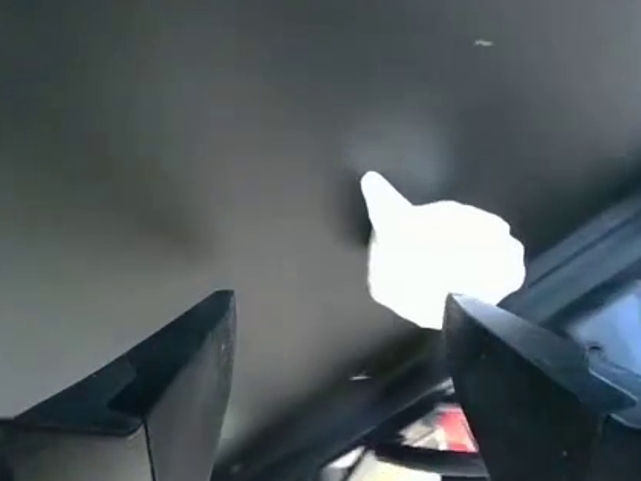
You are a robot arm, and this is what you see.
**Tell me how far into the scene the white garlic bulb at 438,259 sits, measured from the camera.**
Around 13.0 cm

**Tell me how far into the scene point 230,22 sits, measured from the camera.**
Around 7.0 cm

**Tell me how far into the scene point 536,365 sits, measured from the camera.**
Around 7.4 cm

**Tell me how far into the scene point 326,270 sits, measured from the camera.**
Around 12.8 cm

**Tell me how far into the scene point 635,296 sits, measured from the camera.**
Around 16.4 cm

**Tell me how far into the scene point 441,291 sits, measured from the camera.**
Around 13.3 cm

